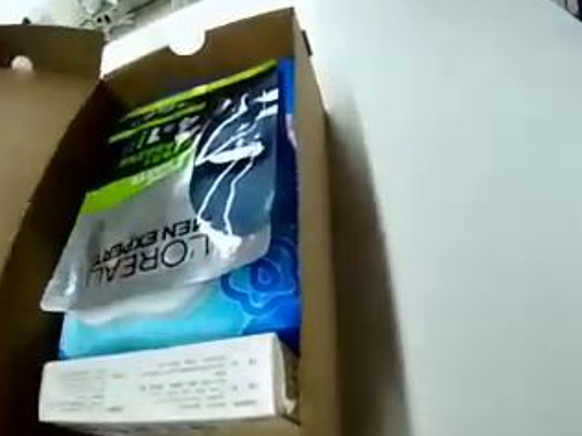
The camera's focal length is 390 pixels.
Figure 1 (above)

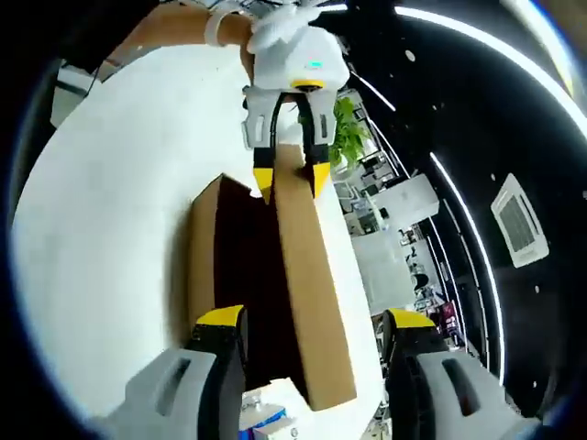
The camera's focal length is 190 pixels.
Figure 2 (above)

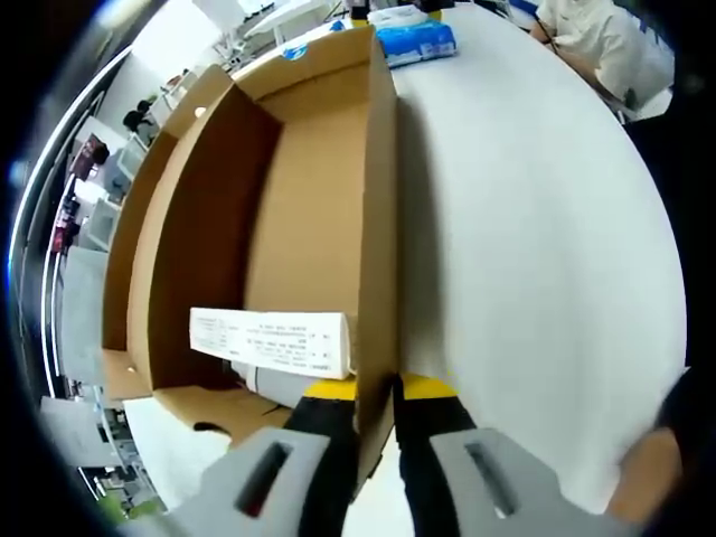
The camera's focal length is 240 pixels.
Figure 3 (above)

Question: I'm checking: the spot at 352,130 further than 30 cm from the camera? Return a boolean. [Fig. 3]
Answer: False

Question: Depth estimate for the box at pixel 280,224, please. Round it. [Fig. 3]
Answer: I'd say 20 cm.

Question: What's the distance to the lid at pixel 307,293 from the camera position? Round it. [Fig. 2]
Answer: 14 cm.

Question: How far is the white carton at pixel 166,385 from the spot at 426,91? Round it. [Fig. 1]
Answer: I'd say 27 cm.

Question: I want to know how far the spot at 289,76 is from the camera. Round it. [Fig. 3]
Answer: Close to 16 cm.

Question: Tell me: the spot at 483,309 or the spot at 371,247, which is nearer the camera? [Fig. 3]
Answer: Going with the spot at 371,247.

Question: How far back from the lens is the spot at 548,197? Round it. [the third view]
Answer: Around 14 cm.

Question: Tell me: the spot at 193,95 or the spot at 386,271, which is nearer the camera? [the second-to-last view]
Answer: That's the spot at 193,95.

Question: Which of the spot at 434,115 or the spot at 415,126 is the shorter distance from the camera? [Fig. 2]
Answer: That would be the spot at 434,115.

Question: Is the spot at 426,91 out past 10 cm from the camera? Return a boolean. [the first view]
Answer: True

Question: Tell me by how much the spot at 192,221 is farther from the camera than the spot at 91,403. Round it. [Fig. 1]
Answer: Looks like 4 cm.

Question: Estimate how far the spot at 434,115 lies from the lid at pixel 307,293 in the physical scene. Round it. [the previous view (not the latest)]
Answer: 385 cm

